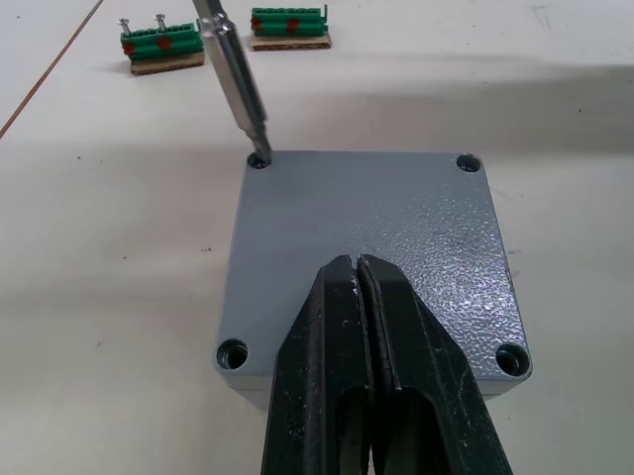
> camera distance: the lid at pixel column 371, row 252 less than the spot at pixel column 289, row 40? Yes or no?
Yes.
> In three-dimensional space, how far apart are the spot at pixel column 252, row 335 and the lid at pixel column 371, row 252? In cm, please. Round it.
4 cm.
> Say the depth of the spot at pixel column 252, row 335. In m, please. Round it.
0.09 m.
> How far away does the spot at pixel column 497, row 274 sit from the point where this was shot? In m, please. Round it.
0.10 m.
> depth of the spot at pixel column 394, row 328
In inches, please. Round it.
3 in.
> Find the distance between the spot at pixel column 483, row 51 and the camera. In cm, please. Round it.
26 cm.
